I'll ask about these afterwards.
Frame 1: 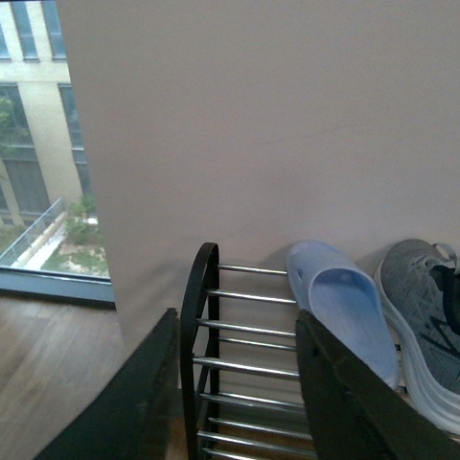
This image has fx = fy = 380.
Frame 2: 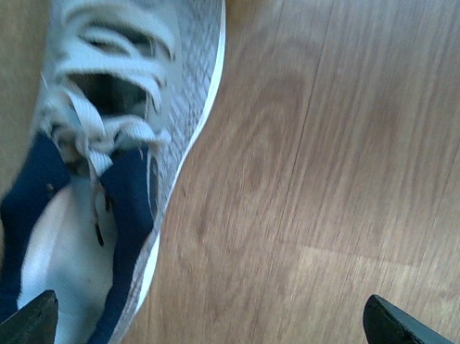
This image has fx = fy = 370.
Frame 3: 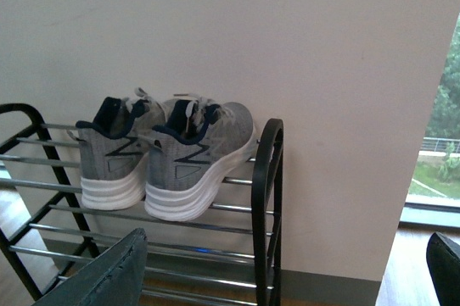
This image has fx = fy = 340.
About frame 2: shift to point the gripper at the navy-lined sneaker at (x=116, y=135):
Left by 32 mm, up by 28 mm
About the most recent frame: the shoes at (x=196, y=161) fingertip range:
327 mm
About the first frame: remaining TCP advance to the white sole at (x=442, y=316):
197 mm
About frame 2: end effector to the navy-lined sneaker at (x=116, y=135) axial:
62 mm
